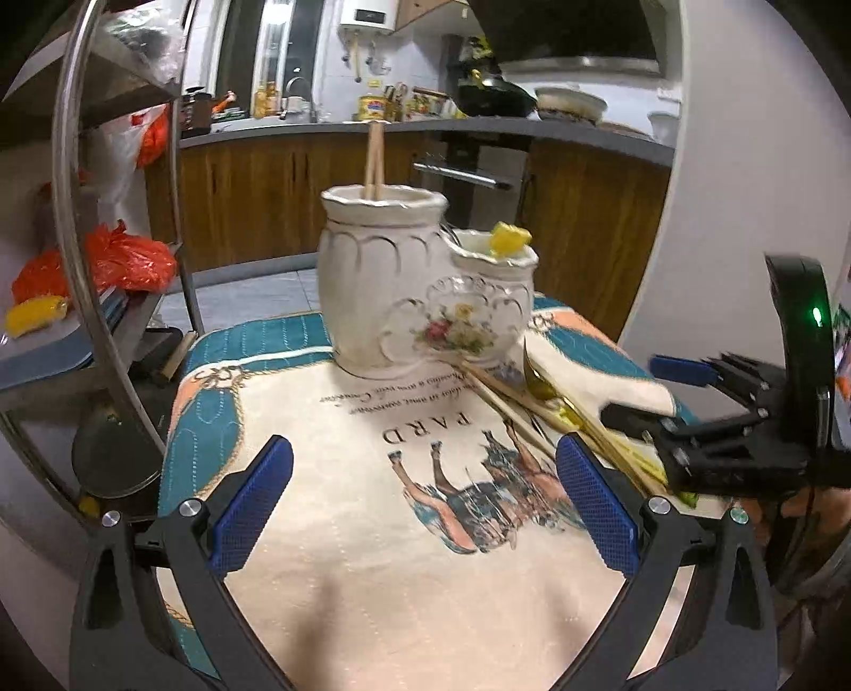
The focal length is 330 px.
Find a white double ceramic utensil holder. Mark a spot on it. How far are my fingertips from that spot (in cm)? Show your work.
Where the fingertips would meet: at (421, 434), depth ≈ 13.1 cm
White double ceramic utensil holder: at (403, 296), depth ≈ 20.3 cm
Forward = object depth - fingertip depth = 20.3 - 13.1 = 7.2 cm
Right of the fingertips ≈ -1.1 cm
Down from the fingertips ≈ -6.8 cm
Straight-line distance = sqrt(forward^2 + right^2 + down^2) = sqrt(7.2^2 + (-1.1)^2 + (-6.8)^2) = 10.0 cm
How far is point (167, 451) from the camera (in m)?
0.16
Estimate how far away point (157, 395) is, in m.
0.53
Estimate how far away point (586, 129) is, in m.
0.48
